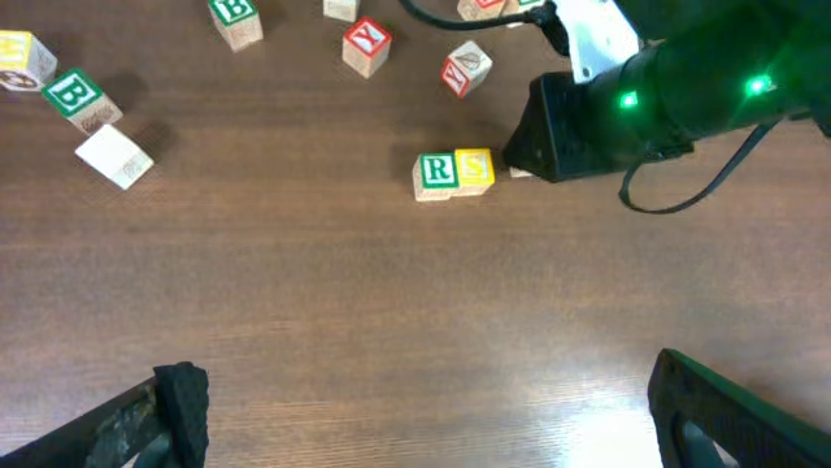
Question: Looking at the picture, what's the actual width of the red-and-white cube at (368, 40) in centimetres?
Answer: 3.9

